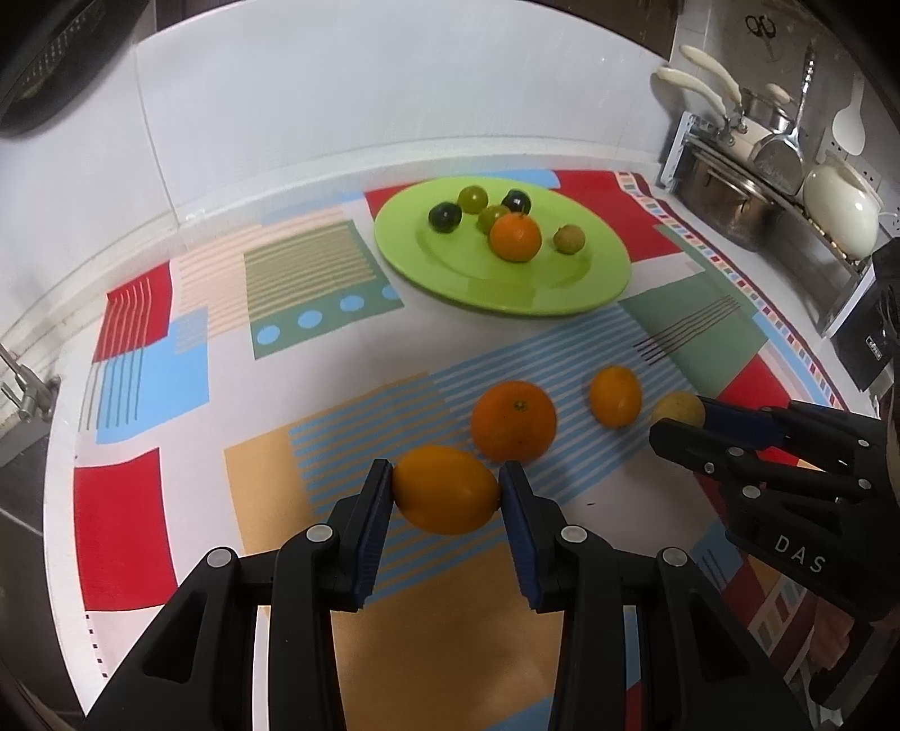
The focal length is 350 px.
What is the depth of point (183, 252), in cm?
24.1
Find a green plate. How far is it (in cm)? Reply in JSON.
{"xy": [457, 265], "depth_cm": 24.9}
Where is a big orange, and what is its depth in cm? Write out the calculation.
Location: (513, 417)
Opposite edges: (470, 422), (556, 420)
Size in pixels = sqrt((556 - 470)**2 + (422 - 420)**2) = 86 px
True size ~ 3.9 cm
Distance from the camera = focal length * true size / size in pixels = 350 * 3.9 / 86 = 15.9 cm
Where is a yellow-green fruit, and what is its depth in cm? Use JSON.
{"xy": [682, 407], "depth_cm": 13.5}
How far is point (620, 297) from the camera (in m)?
0.251
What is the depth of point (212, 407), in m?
0.173
